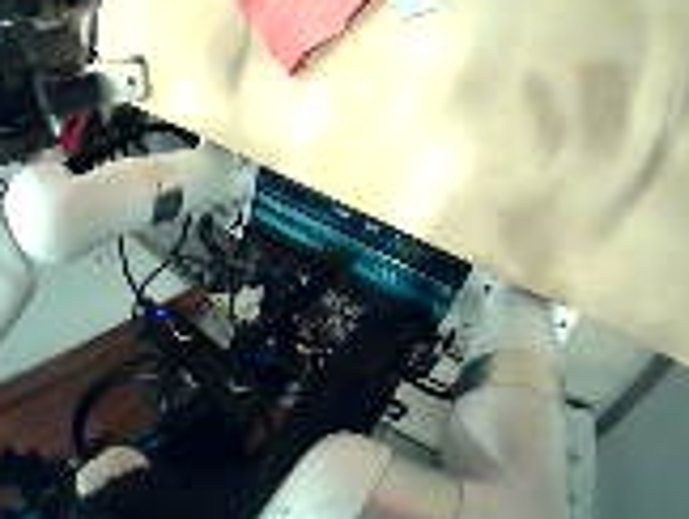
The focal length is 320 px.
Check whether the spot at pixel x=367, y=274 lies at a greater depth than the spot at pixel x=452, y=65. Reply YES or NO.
YES

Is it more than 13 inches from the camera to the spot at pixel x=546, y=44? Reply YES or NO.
NO

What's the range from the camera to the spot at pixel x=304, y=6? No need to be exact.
About 10 inches from the camera.

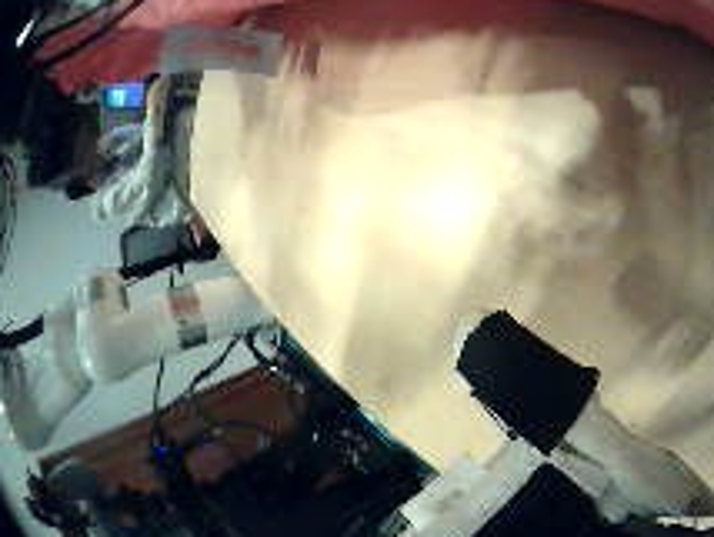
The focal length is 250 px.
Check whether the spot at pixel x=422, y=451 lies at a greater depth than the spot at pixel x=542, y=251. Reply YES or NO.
YES

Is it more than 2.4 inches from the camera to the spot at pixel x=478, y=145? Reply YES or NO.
YES

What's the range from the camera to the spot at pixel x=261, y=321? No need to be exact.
About 16 inches from the camera.

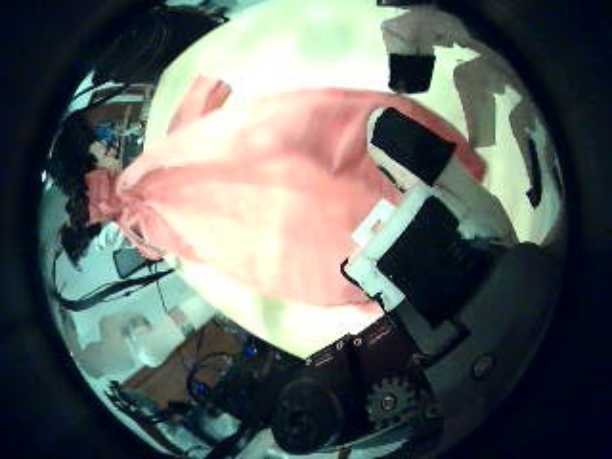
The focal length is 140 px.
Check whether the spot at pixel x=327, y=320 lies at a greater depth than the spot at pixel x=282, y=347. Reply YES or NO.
NO

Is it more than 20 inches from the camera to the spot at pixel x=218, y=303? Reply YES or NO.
NO

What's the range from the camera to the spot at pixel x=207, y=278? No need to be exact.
About 12 inches from the camera.

